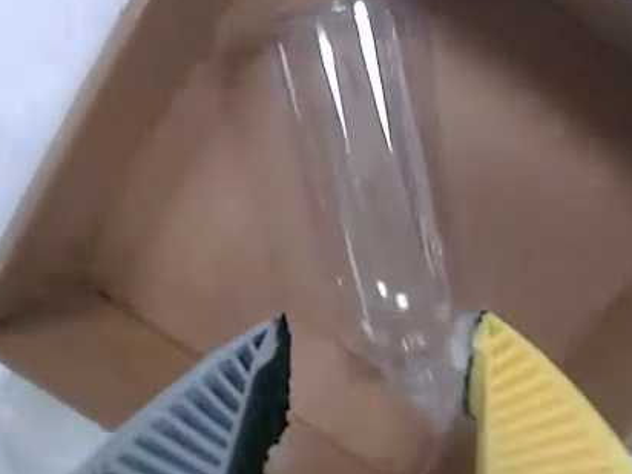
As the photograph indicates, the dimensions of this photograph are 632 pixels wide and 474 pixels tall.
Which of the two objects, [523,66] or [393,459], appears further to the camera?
[393,459]

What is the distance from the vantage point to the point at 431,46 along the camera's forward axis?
0.630 ft

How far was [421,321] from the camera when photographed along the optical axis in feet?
0.689

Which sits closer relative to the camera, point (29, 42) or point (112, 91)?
point (112, 91)

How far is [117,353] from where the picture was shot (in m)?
0.203

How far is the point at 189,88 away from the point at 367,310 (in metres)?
0.085

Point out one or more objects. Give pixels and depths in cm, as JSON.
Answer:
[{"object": "bottle", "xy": [367, 175], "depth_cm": 20.2}, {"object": "box floor", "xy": [213, 213], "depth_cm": 21.0}]

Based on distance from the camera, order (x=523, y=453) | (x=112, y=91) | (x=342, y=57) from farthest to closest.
(x=342, y=57) → (x=112, y=91) → (x=523, y=453)

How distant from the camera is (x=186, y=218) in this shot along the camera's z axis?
0.695ft

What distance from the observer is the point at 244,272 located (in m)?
0.213

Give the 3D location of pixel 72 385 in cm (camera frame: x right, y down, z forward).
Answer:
(-6.3, 3.8, 18.2)

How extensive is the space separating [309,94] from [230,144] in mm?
28

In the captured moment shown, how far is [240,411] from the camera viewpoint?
10.2 centimetres

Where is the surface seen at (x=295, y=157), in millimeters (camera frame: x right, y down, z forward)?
(-6, -23, 204)

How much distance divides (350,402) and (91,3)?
0.143m

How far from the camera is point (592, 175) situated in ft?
0.633

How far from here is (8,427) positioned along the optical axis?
0.240m
